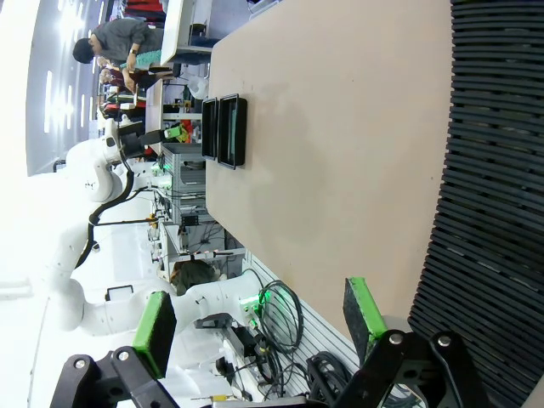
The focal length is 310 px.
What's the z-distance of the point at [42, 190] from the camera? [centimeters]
330.8
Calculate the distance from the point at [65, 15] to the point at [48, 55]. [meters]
1.191
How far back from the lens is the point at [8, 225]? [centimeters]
310.2
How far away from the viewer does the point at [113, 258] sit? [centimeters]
264.4
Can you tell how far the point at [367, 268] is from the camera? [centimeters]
41.2
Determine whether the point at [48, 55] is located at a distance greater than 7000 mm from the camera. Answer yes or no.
no
